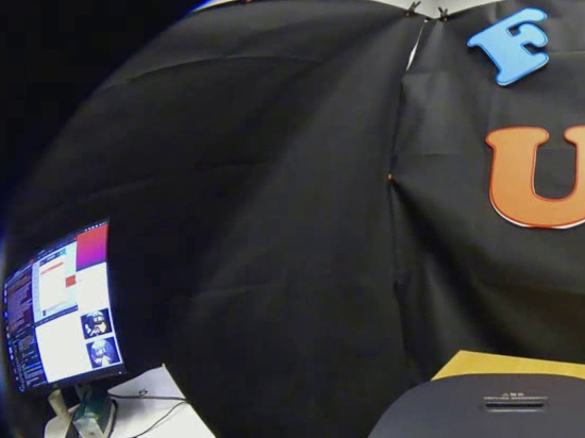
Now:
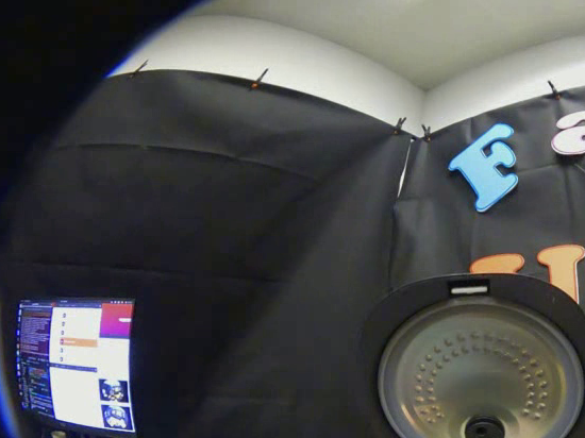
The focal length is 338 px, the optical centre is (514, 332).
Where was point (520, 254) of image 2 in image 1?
[545, 129]
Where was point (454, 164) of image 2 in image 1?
[474, 41]
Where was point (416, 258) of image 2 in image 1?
[424, 128]
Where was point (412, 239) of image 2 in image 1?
[421, 110]
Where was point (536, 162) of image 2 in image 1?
[571, 45]
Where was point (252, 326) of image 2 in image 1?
[242, 215]
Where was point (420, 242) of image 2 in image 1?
[430, 113]
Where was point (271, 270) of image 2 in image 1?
[263, 153]
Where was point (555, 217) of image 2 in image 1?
out of view
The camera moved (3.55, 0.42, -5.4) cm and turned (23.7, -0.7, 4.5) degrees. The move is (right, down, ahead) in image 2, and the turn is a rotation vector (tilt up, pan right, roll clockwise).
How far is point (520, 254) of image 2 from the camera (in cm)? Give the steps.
Same point in image 1: (545, 129)
Lens distortion: too large to triangulate
Depth ≈ 87.8 cm
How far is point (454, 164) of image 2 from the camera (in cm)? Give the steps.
Same point in image 1: (474, 41)
Lens distortion: too large to triangulate
Depth ≈ 101.6 cm
